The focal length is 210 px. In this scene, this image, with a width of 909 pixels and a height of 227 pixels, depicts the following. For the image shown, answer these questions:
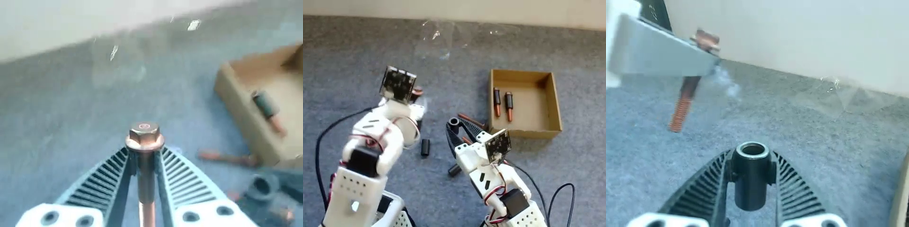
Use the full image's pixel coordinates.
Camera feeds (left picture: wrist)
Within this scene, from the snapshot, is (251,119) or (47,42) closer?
(251,119)

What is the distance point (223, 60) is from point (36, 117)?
0.34 meters

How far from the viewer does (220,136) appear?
12.15 inches

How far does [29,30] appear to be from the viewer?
39.9 cm

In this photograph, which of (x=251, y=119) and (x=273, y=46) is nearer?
(x=251, y=119)

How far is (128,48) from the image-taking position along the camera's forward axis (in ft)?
1.40

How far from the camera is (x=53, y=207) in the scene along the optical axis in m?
0.08

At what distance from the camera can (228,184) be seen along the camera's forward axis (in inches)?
10.68

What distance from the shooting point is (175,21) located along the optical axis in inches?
18.13

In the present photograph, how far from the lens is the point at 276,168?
25.5 centimetres

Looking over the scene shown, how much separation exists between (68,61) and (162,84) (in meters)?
0.20

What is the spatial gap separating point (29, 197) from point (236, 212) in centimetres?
29.2

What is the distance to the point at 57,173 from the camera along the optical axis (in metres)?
0.30

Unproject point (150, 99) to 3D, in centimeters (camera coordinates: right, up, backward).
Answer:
(-0.2, 2.4, -35.6)

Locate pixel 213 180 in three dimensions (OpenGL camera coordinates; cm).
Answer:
(8.0, -8.6, -27.4)

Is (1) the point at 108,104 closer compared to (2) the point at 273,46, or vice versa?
(1) the point at 108,104

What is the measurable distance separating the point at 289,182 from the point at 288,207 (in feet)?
0.49
